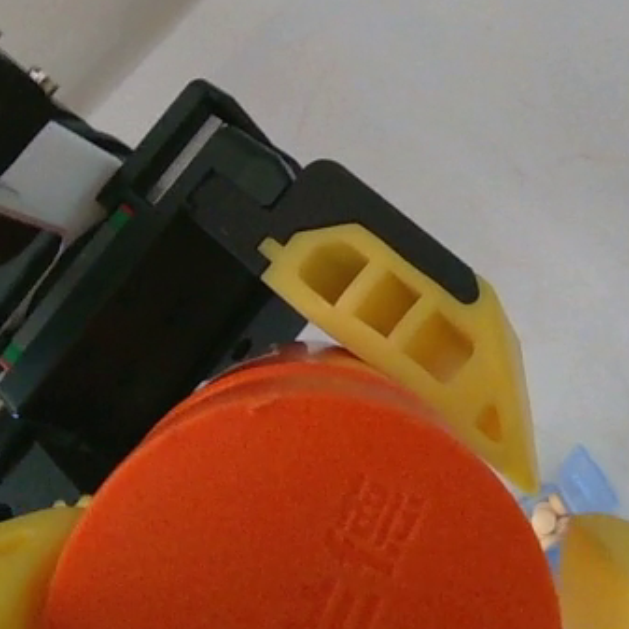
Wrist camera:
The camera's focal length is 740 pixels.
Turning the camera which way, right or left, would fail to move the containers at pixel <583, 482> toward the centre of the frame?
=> left
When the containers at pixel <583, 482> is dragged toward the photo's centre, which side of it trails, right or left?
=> right
